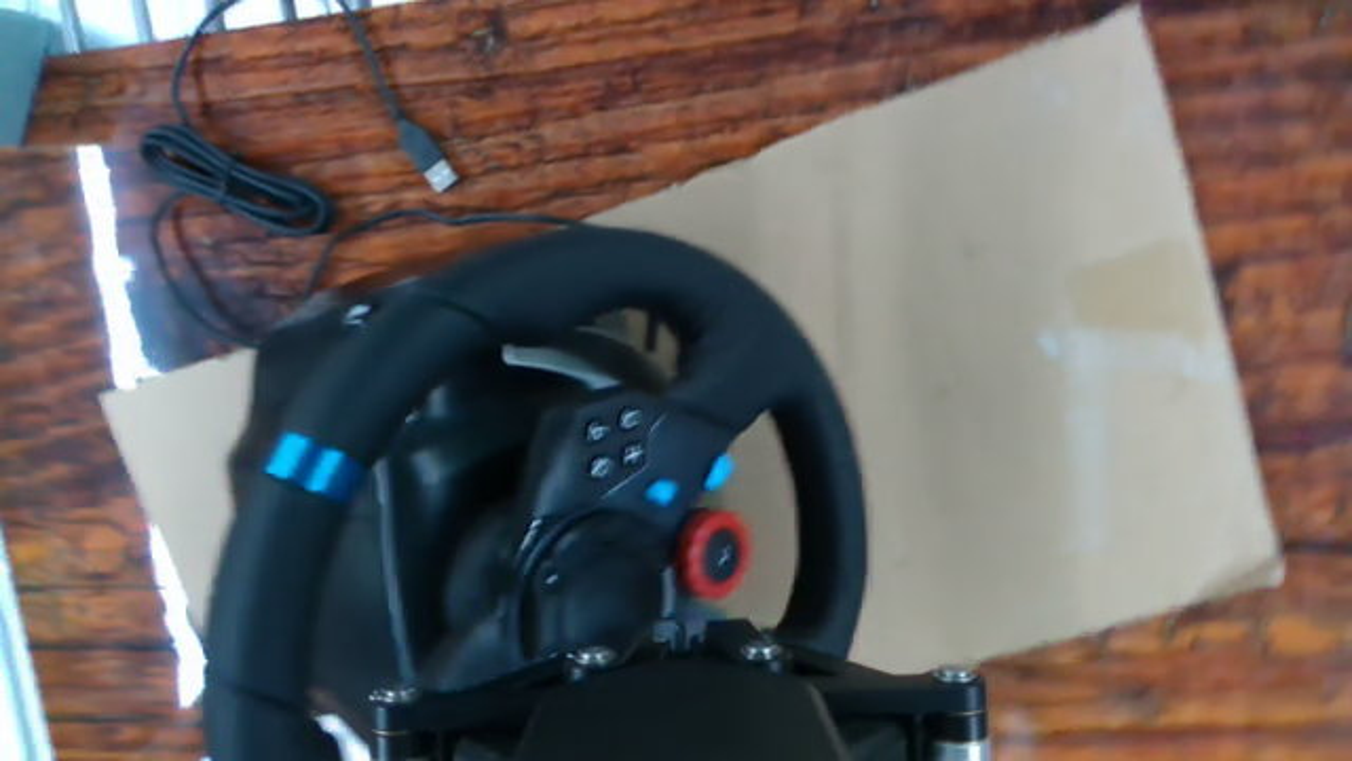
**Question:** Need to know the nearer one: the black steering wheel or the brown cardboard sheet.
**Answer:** The black steering wheel.

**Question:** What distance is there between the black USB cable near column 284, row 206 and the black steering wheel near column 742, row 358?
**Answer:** 0.281 meters.

